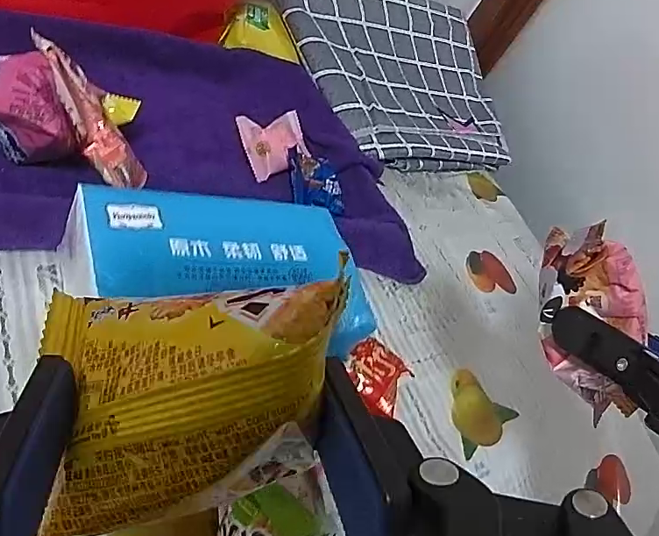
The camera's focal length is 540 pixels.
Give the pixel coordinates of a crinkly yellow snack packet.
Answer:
189,395
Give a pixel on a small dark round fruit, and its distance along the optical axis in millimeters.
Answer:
I can't see the small dark round fruit here.
